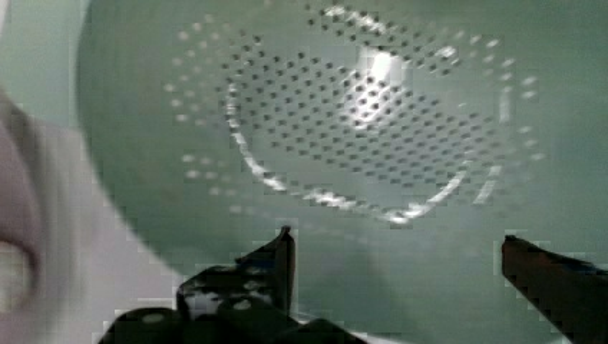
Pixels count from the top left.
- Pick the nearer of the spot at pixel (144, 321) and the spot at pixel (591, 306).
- The spot at pixel (144, 321)
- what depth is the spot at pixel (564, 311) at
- 13.2 centimeters
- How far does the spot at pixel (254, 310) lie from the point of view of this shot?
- 10.0 centimeters
